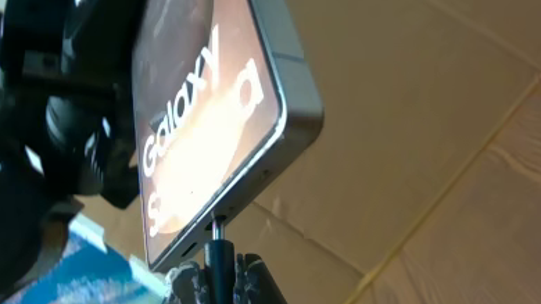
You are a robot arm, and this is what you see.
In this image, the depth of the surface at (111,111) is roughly 19.4 cm.
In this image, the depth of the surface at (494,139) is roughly 65.7 cm.
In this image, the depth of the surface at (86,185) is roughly 24.1 cm.
